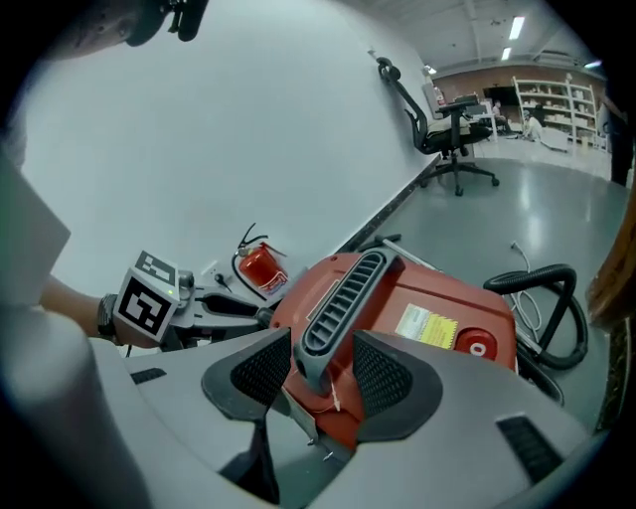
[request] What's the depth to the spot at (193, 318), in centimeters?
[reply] The depth of the spot at (193, 318) is 14.3 centimeters.
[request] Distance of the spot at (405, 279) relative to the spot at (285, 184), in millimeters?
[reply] The actual distance between the spot at (285, 184) and the spot at (405, 279) is close to 627 millimeters.
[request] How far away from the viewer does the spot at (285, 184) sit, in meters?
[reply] The spot at (285, 184) lies at roughly 0.612 meters from the camera.
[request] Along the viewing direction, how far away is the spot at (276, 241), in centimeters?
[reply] From the lens, the spot at (276, 241) is about 65.5 centimeters away.
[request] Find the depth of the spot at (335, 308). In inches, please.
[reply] Measured from the camera, the spot at (335, 308) is 4.4 inches away.
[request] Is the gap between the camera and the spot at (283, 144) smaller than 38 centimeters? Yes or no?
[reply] no
